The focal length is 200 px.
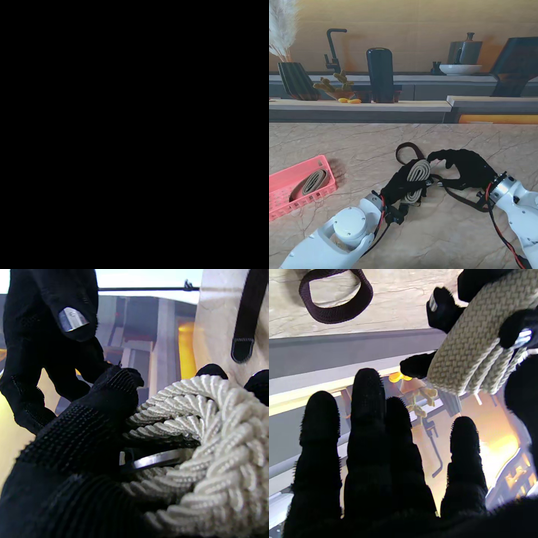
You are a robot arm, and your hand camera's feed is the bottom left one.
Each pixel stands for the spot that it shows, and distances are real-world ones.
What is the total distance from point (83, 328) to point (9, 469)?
1.560 ft

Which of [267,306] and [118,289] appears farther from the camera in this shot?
[118,289]

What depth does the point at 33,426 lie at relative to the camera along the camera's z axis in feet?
0.519

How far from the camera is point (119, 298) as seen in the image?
3.121 feet

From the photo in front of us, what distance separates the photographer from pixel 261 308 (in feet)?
0.896

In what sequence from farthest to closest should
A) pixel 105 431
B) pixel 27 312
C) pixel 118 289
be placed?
1. pixel 118 289
2. pixel 27 312
3. pixel 105 431

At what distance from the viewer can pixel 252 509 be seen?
0.054m

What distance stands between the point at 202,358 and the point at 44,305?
0.567 metres

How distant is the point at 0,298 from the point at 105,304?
1.558ft

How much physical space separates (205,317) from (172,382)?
0.729ft

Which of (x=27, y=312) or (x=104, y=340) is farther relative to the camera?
(x=104, y=340)

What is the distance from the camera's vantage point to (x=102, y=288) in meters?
0.962

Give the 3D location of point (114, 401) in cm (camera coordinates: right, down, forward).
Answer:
(-0.8, -0.1, 8.5)

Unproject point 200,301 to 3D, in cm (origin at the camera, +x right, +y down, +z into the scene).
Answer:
(22.4, -34.5, 67.9)

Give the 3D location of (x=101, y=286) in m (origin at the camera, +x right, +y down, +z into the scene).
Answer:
(-0.142, -0.524, 0.955)

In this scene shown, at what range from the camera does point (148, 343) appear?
32.13 inches

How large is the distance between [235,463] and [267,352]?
0.264 m

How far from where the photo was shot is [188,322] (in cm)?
85.9

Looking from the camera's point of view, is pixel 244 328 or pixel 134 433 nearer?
pixel 134 433

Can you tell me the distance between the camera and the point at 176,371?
723 millimetres

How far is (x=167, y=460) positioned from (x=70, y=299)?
10.0 cm

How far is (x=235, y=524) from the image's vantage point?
53 millimetres

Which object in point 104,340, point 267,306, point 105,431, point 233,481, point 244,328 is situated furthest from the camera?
point 104,340
